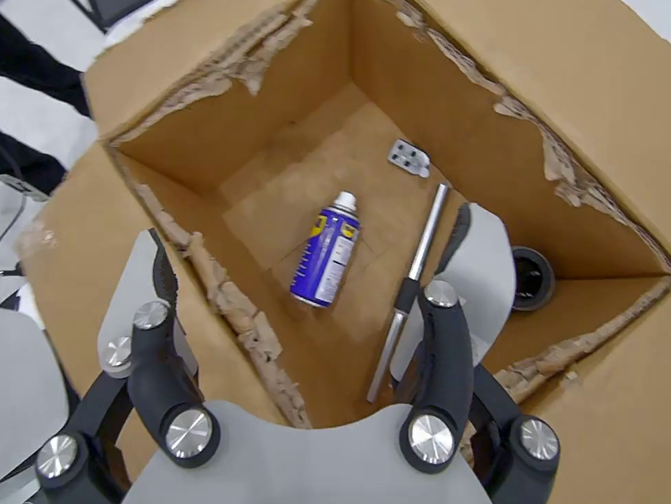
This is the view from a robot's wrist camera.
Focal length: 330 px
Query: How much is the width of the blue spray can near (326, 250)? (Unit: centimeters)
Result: 4.3 cm
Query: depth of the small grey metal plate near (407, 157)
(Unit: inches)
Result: 13.7 in
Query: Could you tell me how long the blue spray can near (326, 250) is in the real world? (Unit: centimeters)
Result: 11.5 cm
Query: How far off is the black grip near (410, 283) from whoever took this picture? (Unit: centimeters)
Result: 32.8 cm
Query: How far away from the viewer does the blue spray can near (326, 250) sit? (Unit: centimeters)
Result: 31.6 cm
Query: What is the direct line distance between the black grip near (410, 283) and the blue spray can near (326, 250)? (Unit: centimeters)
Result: 9.1 cm
